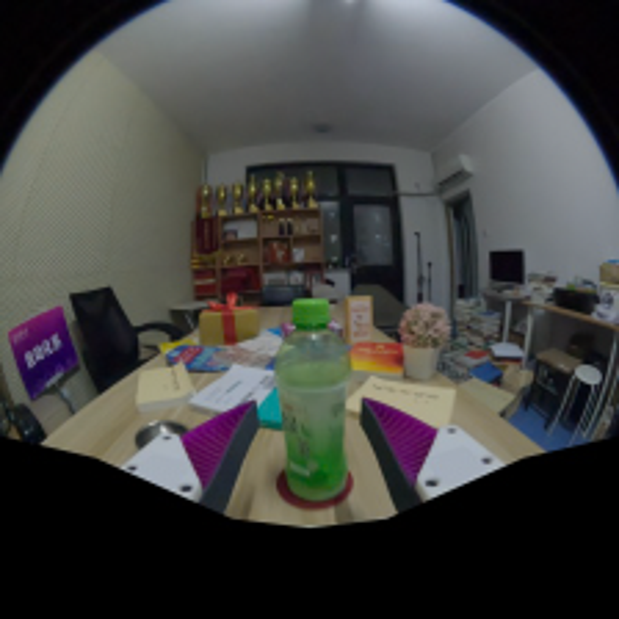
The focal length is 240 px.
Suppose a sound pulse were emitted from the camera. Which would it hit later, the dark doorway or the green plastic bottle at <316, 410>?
the dark doorway
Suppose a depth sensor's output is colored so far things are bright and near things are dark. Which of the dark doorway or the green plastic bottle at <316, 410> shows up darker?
the green plastic bottle
